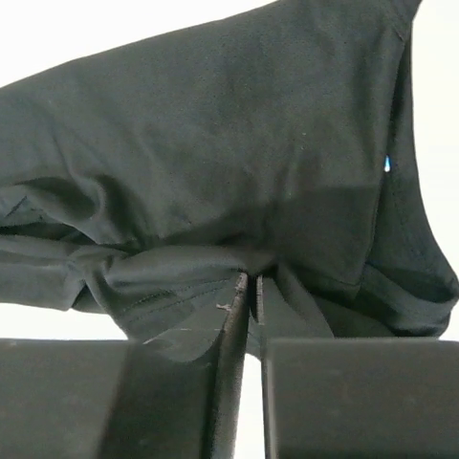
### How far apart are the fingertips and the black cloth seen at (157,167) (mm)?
107 mm

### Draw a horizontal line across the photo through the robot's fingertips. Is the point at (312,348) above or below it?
below

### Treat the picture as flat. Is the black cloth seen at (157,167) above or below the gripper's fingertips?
above

